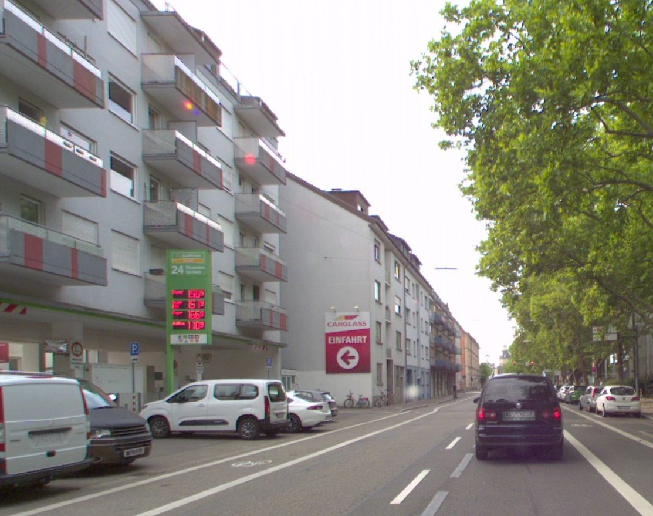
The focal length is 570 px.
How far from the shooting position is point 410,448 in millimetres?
13140

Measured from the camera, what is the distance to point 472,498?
271 inches

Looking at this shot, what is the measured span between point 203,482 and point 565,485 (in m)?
6.16

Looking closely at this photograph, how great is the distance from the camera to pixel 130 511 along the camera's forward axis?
8230 mm

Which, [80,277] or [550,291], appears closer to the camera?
[80,277]

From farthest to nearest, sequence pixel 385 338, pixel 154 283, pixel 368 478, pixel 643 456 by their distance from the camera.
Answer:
pixel 385 338 > pixel 154 283 > pixel 643 456 > pixel 368 478

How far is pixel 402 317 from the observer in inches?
1939

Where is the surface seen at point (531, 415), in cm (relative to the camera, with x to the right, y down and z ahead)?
(359, 269, 952)

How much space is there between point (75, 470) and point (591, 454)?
9.18 m

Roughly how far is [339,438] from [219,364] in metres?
21.9

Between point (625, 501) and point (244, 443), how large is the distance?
499 inches

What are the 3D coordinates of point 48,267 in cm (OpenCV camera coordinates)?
(-725, 52, 1924)

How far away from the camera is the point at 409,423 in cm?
2221

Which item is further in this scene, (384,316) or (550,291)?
(550,291)

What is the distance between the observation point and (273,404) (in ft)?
60.4

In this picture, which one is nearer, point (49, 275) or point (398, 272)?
point (49, 275)

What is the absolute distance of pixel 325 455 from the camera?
1284 centimetres

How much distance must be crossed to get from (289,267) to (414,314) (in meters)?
18.6

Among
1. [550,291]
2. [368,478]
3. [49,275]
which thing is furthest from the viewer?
[550,291]

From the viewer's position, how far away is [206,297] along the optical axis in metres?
22.5

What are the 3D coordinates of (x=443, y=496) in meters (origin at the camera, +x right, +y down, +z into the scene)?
(1.47, 3.07, 7.10)

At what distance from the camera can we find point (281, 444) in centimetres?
1637

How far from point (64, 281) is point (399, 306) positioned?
104ft
